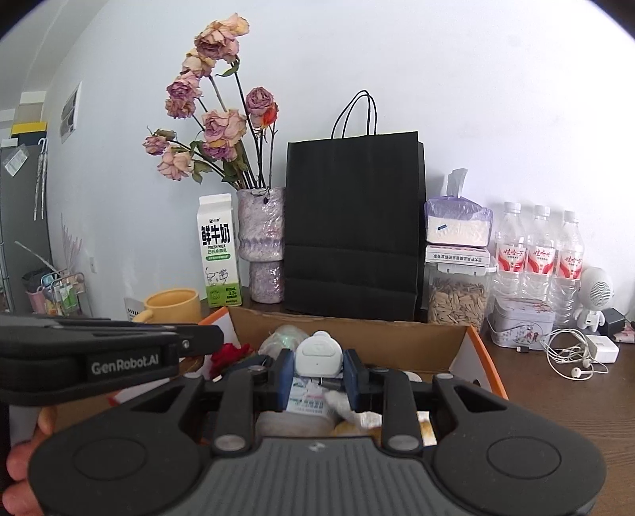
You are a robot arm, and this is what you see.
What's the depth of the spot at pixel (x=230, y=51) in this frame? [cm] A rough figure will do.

Approximately 33 cm.

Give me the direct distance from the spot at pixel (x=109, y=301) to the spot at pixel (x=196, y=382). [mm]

~1578 mm

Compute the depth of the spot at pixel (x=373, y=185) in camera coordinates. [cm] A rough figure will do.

46 cm or so.

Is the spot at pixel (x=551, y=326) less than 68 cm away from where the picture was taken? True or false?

true

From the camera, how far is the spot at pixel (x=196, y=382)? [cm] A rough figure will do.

It's about 8 cm away.

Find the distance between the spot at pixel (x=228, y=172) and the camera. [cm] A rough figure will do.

56 cm, roughly.

